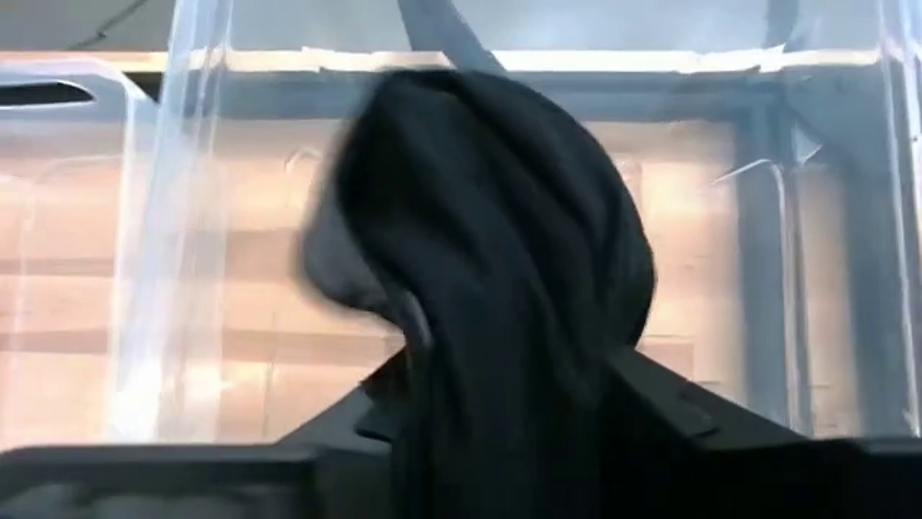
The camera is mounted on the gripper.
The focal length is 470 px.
**Give me the depth of the black cloth near x=490, y=260. Use cm.**
8.8 centimeters.

**How far must the end effector travel sideways and vertically to aim directly at the black cloth near x=490, y=260 in cm?**
0.6 centimeters left, then 2.5 centimeters up.

